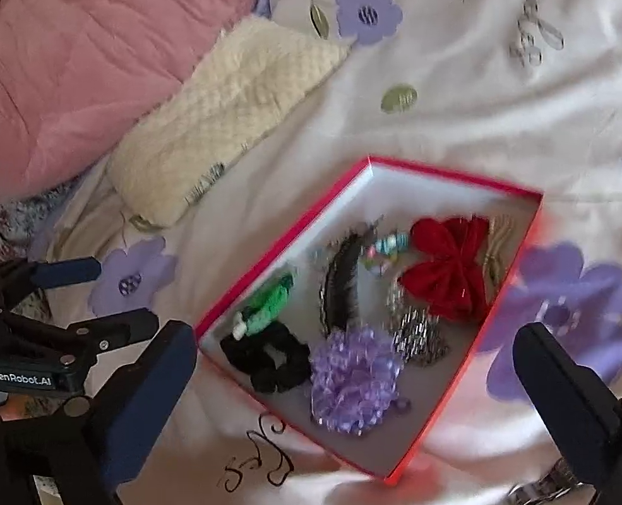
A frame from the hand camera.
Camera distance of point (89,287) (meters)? 0.486 meters
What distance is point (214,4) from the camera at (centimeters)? 62.6 centimeters
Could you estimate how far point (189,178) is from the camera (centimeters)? 52.4 centimeters
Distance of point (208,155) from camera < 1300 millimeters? Yes
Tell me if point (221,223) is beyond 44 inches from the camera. No
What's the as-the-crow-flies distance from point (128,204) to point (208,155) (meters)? 0.150 meters
